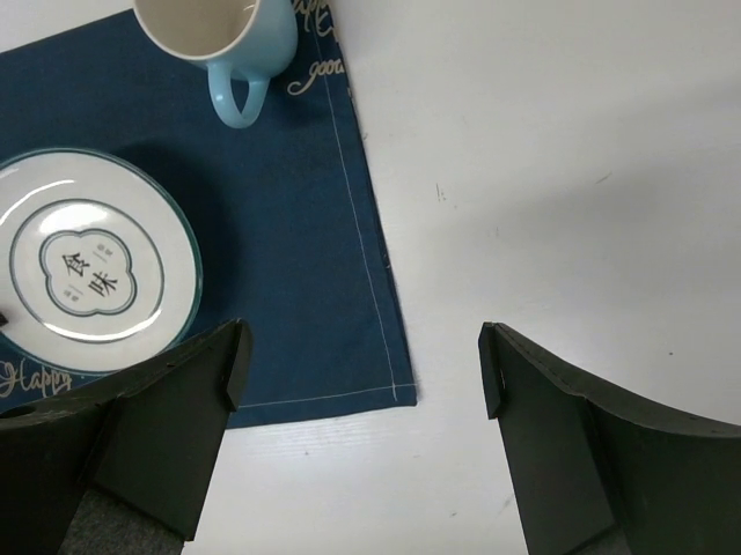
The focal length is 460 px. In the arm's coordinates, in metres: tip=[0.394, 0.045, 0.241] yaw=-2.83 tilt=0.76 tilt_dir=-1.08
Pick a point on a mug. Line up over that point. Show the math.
Mug: pixel (237, 39)
Spot straight below the gripper: (421, 262)
Gap right in the image: about -0.098 m
Gap up in the image: about 0.138 m
Image right, in the arm's axes = (cos(yaw), sin(yaw)) = (cos(-2.83), sin(-2.83)) = (-0.952, -0.307)
Image up, in the arm's axes = (-sin(yaw), cos(yaw)) = (0.307, -0.952)
Move = gap right * image right + gap up * image up = -0.098 * (-0.952, -0.307) + 0.138 * (0.307, -0.952) = (0.136, -0.101) m
New position = tip + move = (0.394, 0.045) + (0.136, -0.101) = (0.530, -0.056) m
Distance to move = sqrt(0.136^2 + (-0.101)^2) = 0.169 m
Lined up to begin with (within 0.02 m)? 0.169 >= 0.02, so no
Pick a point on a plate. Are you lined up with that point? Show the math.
Plate: pixel (101, 259)
Spot straight below the gripper: (421, 262)
Gap right in the image: about -0.262 m
Gap up in the image: about 0.000 m
Image right, in the arm's axes = (cos(yaw), sin(yaw)) = (cos(-2.83), sin(-2.83)) = (-0.952, -0.307)
Image up, in the arm's axes = (-sin(yaw), cos(yaw)) = (0.307, -0.952)
Move = gap right * image right + gap up * image up = -0.262 * (-0.952, -0.307) + 0.000 * (0.307, -0.952) = (0.249, 0.080) m
New position = tip + move = (0.394, 0.045) + (0.249, 0.080) = (0.643, 0.125) m
Distance to move = sqrt(0.249^2 + 0.080^2) = 0.262 m
Lined up (within 0.02 m)? 0.262 >= 0.02, so no
